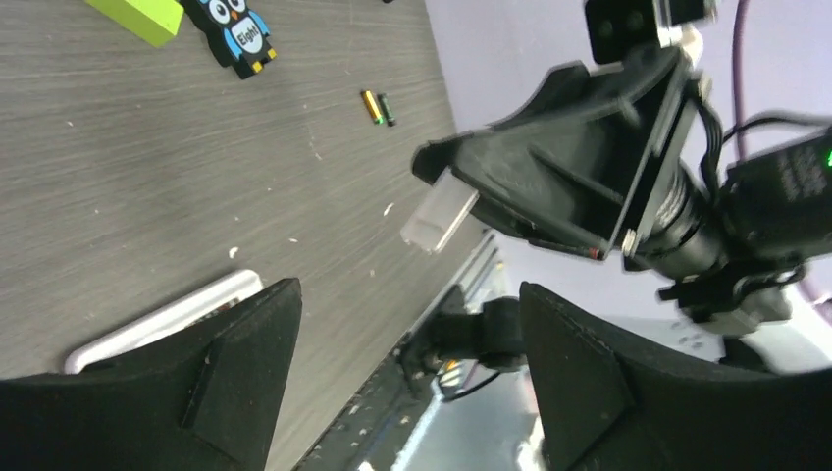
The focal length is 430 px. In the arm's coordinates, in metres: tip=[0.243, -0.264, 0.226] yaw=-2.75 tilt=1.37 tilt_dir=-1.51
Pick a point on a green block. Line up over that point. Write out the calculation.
Green block: at (154, 29)
Where the gripper would land: (115, 323)
Gap right in the picture ~ -0.026 m, ignoring height (the point only appears right of the landing spot because of the viewpoint)
Gap up in the picture ~ 0.190 m
Picture right, in the arm's axes = (cos(yaw), sin(yaw)) = (cos(-2.75), sin(-2.75)) = (-0.924, -0.382)
Picture up, in the arm's axes = (-sin(yaw), cos(yaw)) = (0.382, -0.924)
Move = gap right * picture right + gap up * picture up = -0.026 * (-0.924, -0.382) + 0.190 * (0.382, -0.924) = (0.097, -0.166) m
Goal = tip + move = (0.243, -0.264) + (0.097, -0.166) = (0.340, -0.430) m
Length of the move = sqrt(0.097**2 + (-0.166)**2) = 0.192 m
Lined up before the move (within 0.02 m)? 0.192 >= 0.02, so no
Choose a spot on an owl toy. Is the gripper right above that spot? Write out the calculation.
Owl toy: at (234, 28)
Where the gripper would land: (115, 323)
Gap right in the picture ~ 0.028 m
Gap up in the picture ~ 0.234 m
Picture right, in the arm's axes = (cos(yaw), sin(yaw)) = (cos(-2.75), sin(-2.75)) = (-0.924, -0.382)
Picture up, in the arm's axes = (-sin(yaw), cos(yaw)) = (0.382, -0.924)
Move = gap right * picture right + gap up * picture up = 0.028 * (-0.924, -0.382) + 0.234 * (0.382, -0.924) = (0.064, -0.227) m
Goal = tip + move = (0.243, -0.264) + (0.064, -0.227) = (0.307, -0.491) m
Length of the move = sqrt(0.064**2 + (-0.227)**2) = 0.236 m
Lined up (within 0.02 m)? 0.236 >= 0.02, so no
